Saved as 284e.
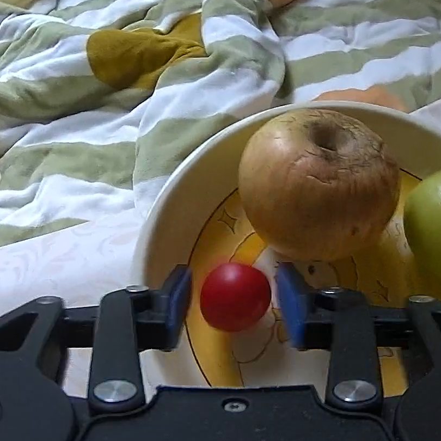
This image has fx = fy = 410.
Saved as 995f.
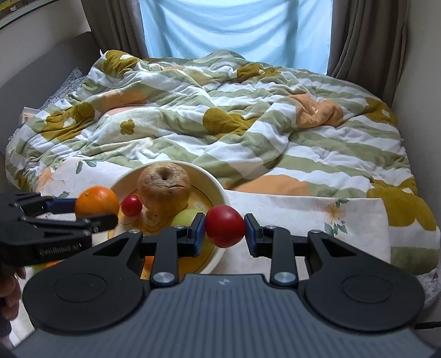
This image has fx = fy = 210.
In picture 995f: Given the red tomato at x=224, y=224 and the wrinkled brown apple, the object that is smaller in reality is the red tomato.
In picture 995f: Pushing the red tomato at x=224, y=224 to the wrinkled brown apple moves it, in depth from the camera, farther
